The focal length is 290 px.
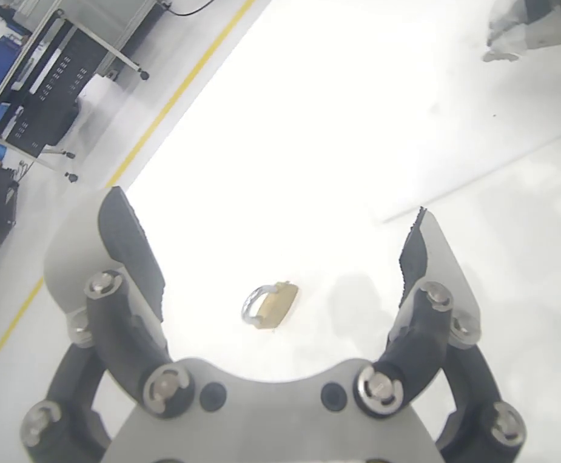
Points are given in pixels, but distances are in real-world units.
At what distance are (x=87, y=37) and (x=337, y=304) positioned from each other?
281.7cm

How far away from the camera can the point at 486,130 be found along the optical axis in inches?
9.03

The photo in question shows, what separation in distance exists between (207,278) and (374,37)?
1.134 ft

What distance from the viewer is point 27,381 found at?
2.005 metres

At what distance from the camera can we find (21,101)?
2048 millimetres

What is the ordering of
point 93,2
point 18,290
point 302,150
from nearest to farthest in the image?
point 302,150 < point 93,2 < point 18,290

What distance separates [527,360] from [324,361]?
0.474ft

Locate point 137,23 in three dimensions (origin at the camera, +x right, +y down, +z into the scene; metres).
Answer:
(-1.352, -1.937, 2.448)

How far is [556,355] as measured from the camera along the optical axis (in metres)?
0.184

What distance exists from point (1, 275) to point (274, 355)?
3.993 m

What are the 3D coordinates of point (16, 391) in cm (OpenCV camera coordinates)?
(-191.3, 116.7, 207.2)

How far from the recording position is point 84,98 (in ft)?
10.154

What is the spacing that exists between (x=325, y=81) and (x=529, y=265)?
0.271 meters

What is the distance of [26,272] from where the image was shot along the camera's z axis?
100.37 inches

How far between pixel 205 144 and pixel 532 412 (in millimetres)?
435

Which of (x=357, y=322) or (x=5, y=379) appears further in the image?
(x=5, y=379)

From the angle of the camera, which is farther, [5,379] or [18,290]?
[18,290]

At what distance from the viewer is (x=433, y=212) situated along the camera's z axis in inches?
9.40

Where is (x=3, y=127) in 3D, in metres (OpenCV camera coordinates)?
(-2.223, -0.811, 2.108)

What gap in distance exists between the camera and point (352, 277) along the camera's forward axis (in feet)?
0.863

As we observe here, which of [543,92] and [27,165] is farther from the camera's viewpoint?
[27,165]

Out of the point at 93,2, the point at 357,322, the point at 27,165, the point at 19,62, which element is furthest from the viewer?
the point at 27,165

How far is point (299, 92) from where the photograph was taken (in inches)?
13.69
